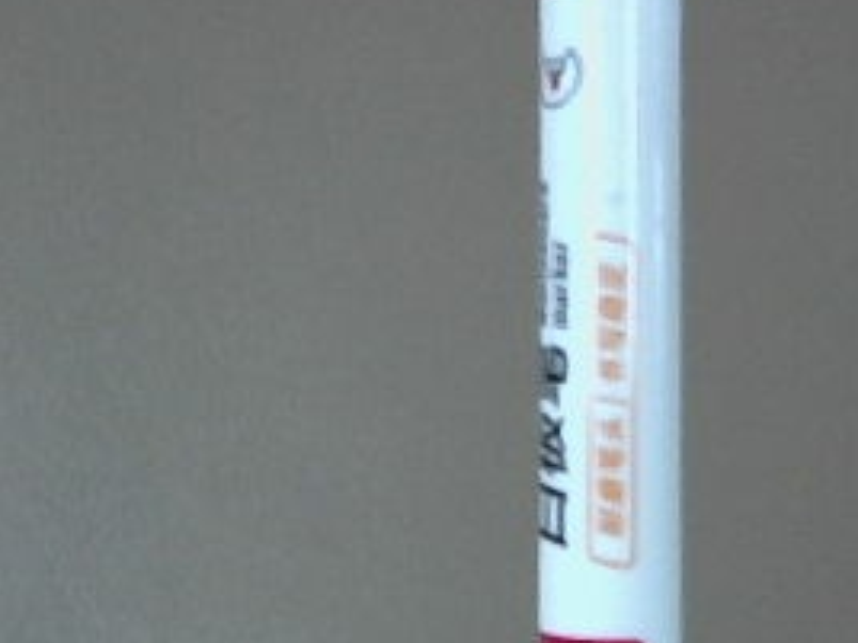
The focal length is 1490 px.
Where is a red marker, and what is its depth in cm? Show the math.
Location: (609, 503)
Edge pixels: (539, 455), (677, 455)
Apparent span = 677 - 539 = 138 px
Real span ≈ 1.3 cm
Distance from the camera = focal length × real span / apparent span = 1490 × 1.3 / 138 = 14.0 cm
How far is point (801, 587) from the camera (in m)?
0.345
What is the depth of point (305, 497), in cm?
35.3
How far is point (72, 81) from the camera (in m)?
0.329
